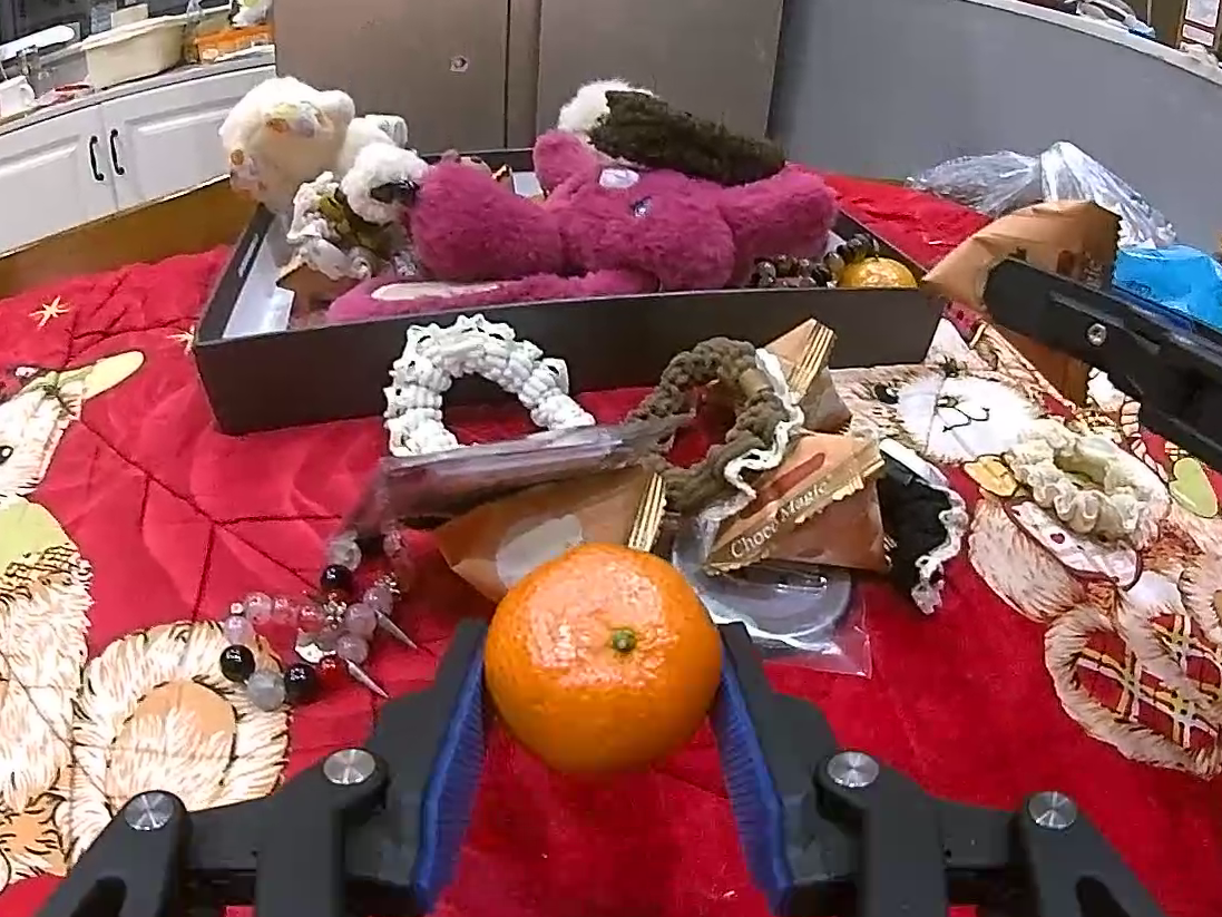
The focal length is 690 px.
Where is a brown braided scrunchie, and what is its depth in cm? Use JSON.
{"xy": [714, 362], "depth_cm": 21.9}
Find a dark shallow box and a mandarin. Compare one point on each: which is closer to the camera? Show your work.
Dark shallow box: pixel (269, 377), depth ≈ 21.8 cm
Mandarin: pixel (603, 659), depth ≈ 9.4 cm
Compare the depths: 9.4 < 21.8
Closer: mandarin
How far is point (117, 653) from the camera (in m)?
0.15
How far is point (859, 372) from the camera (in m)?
0.29
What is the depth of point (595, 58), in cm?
103.5
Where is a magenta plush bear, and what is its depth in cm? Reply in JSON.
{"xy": [609, 226], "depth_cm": 26.2}
